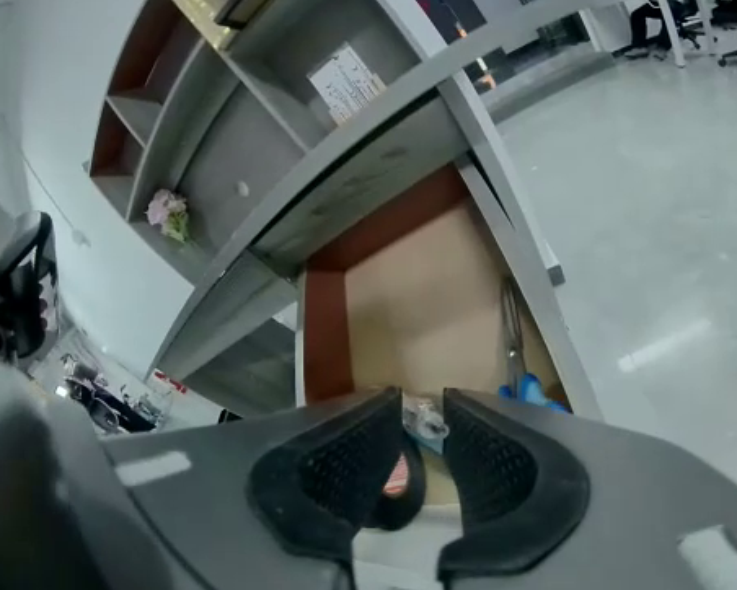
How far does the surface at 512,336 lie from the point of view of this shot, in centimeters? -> 14.1 cm
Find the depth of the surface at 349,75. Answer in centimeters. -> 32.6 cm
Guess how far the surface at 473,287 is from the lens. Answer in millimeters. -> 173 mm
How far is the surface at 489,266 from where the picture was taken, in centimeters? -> 16.6 cm
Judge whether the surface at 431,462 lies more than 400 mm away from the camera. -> no
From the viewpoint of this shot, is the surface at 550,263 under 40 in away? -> yes
